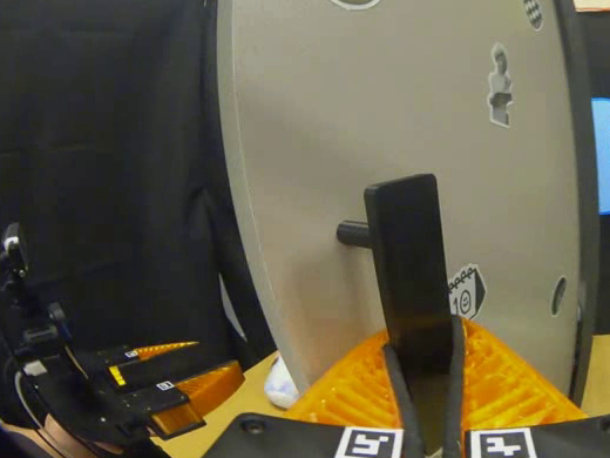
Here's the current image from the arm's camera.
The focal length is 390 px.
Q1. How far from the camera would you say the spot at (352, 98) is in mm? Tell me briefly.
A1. 132 millimeters, roughly.

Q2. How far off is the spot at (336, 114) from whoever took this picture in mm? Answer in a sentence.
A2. I'd say 129 millimeters.

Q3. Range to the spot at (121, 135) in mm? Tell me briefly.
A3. Close to 953 millimeters.

